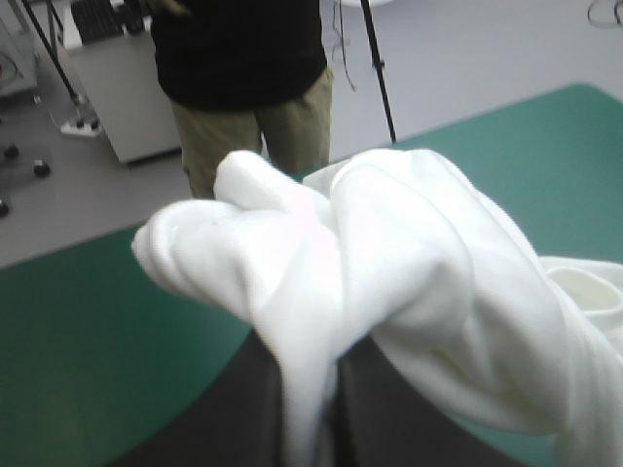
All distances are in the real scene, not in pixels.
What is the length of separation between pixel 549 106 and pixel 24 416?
936 mm

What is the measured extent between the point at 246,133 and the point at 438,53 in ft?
6.058

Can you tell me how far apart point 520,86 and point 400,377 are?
2.496 meters

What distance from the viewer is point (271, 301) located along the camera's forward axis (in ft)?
0.301

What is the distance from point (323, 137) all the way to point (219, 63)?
331 mm

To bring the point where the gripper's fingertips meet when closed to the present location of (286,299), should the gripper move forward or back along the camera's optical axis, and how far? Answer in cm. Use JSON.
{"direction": "back", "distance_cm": 2.9}

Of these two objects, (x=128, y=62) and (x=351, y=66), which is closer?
(x=128, y=62)

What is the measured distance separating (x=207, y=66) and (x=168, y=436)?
0.932m

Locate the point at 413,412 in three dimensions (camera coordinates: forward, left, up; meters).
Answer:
(0.072, -0.016, -0.030)

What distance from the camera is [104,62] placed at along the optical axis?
1.848 m

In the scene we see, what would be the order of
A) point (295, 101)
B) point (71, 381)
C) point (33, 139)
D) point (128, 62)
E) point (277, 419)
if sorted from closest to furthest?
point (277, 419) → point (71, 381) → point (295, 101) → point (128, 62) → point (33, 139)

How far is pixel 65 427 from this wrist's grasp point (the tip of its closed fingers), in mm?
546

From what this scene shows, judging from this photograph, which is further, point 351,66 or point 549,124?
point 351,66

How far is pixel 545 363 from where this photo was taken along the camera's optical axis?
125 millimetres

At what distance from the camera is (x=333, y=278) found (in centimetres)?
9.4

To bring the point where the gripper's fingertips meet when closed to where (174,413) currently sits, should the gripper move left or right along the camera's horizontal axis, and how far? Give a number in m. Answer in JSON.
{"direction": "left", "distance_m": 0.150}

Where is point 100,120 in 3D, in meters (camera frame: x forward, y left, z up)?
(2.009, 0.857, 0.372)

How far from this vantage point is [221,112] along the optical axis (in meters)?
1.009

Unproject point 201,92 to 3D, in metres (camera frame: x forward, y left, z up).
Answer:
(0.973, 0.213, 0.236)

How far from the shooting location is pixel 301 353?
0.279ft

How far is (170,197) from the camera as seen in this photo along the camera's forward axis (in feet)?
6.628

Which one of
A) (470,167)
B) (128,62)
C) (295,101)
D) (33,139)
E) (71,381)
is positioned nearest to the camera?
(71,381)

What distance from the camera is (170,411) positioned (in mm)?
545

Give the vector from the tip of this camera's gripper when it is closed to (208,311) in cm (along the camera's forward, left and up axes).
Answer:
(51.6, 13.2, -10.3)

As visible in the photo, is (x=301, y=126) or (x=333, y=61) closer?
(x=301, y=126)

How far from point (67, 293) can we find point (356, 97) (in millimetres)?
1876

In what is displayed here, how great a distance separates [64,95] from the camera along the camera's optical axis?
2.707 m
